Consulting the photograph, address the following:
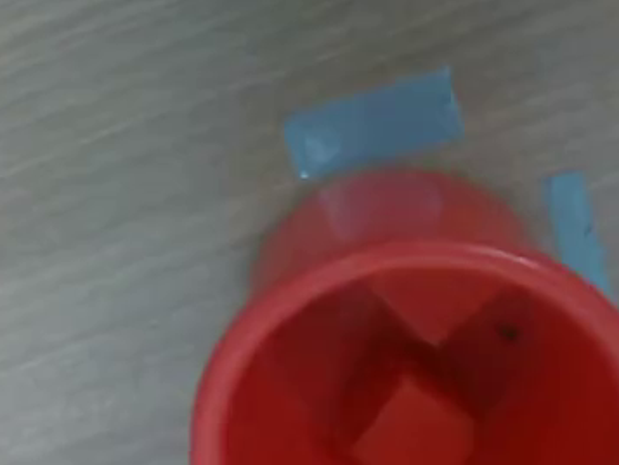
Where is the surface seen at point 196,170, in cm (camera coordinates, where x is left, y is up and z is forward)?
(2.9, 1.6, 27.3)

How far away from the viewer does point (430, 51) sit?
0.262 m

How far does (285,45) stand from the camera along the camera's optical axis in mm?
261

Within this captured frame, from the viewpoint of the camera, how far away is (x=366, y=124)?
268 mm

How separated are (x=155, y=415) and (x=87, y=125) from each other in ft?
0.281

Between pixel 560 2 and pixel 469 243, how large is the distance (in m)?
0.083

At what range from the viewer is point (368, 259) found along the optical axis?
0.206m

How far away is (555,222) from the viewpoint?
27.8 cm

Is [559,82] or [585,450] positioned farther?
[559,82]

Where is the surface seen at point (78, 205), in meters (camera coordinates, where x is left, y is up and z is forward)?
(0.061, 0.007, 0.276)

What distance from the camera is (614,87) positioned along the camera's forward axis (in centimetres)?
26.5

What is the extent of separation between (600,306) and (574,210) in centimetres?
7.6

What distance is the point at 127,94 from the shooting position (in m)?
0.265

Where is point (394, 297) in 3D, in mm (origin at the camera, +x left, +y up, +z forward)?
(-20, -16, 254)

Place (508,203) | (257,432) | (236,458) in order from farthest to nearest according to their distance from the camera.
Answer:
1. (508,203)
2. (257,432)
3. (236,458)

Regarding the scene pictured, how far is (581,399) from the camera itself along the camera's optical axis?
0.824 ft

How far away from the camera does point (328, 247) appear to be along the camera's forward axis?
0.725 ft

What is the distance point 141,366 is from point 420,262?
11.5cm

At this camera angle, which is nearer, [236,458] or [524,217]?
[236,458]

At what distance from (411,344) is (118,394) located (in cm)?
8.3

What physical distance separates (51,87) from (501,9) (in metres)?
0.113

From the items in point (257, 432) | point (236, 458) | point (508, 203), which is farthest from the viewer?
point (508, 203)
